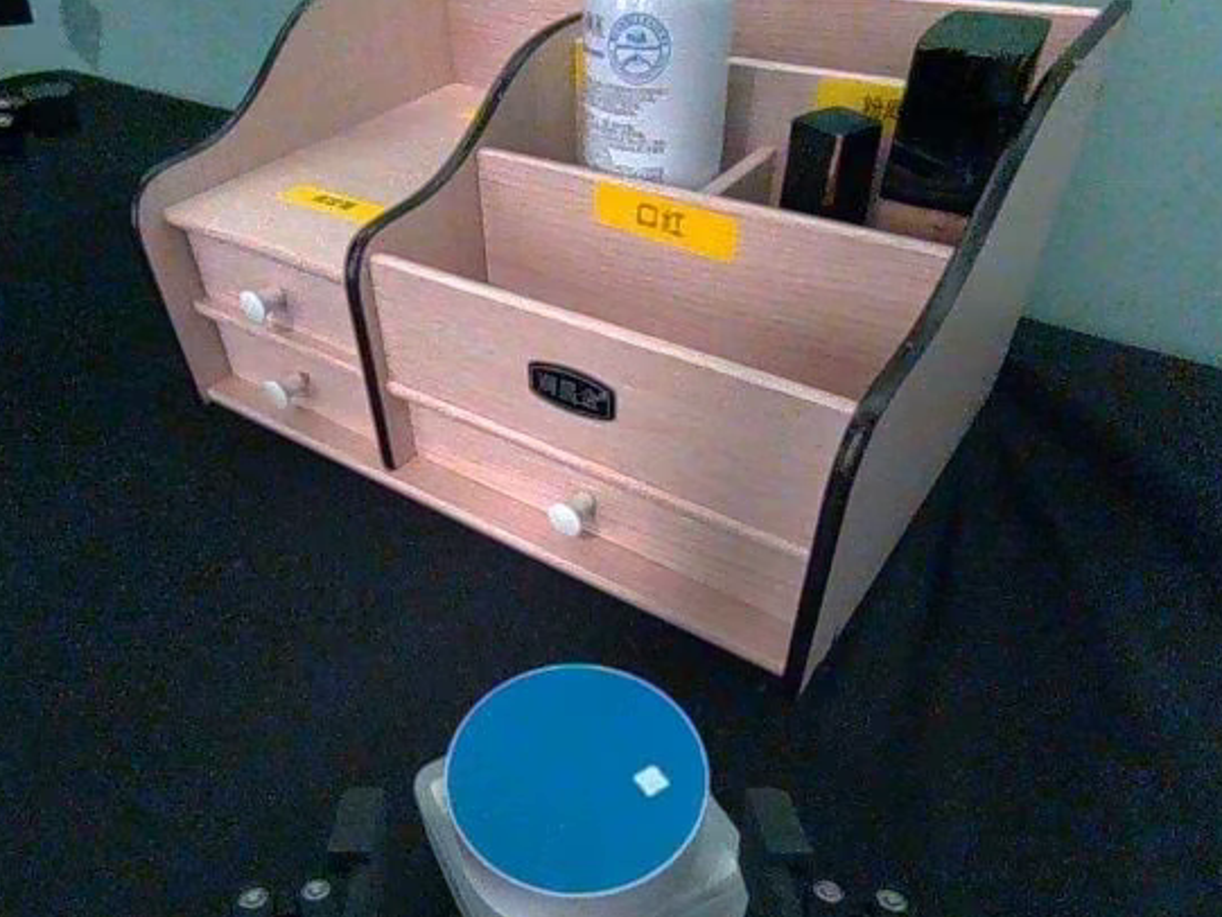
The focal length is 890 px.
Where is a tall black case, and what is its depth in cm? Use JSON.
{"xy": [961, 120], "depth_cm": 22.7}
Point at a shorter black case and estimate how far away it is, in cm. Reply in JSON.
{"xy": [836, 163], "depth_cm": 25.2}
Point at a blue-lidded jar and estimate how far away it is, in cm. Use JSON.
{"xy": [577, 782], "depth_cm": 17.8}
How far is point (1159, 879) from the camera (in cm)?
21.1
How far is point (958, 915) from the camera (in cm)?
20.9
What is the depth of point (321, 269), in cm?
29.7
